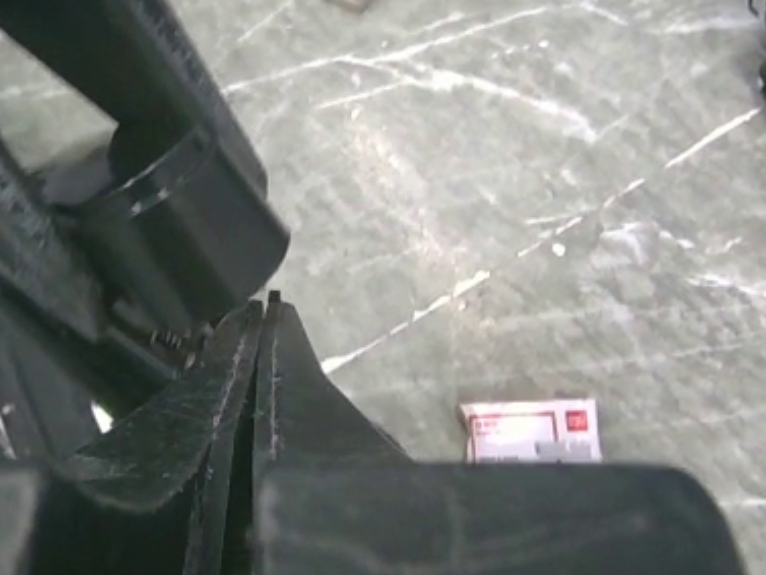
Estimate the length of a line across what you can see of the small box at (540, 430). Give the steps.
Real size ~ 6.3 cm
Edge pixels: (468, 430), (598, 430)
Size in the image = 598 - 468 = 130 px
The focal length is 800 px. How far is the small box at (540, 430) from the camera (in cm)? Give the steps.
Depth = focal length * real size / size in the image = 800 * 6.3 / 130 = 38.8 cm
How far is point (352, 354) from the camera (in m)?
0.437
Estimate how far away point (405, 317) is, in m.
0.438
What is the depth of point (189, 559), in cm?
5.0
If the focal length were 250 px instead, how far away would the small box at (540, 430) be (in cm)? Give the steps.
Depth = focal length * real size / size in the image = 250 * 6.3 / 130 = 12.1 cm
